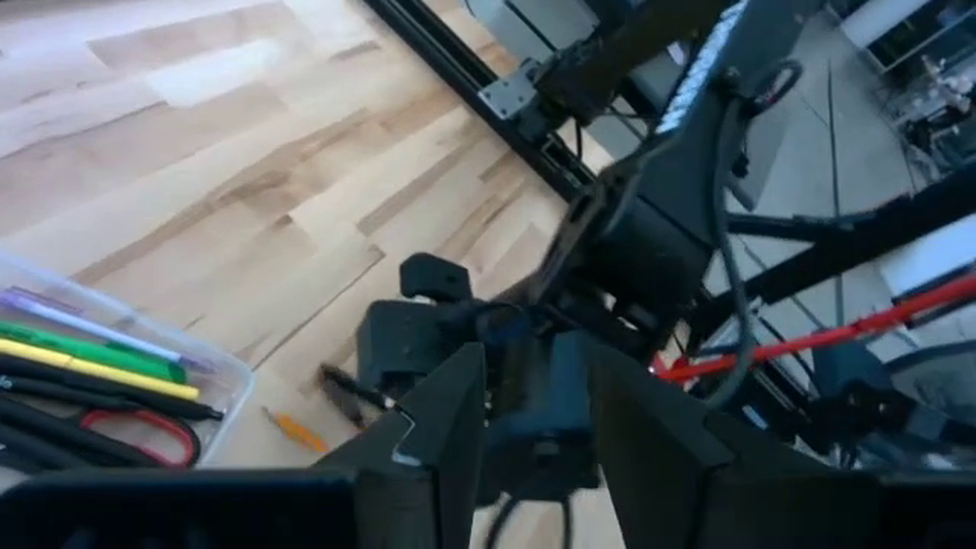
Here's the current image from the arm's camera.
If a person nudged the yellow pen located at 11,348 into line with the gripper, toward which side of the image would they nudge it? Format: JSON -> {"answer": "right"}
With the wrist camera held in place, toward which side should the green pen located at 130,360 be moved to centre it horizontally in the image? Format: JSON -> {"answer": "right"}
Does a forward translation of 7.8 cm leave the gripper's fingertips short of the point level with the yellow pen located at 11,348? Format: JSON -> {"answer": true}
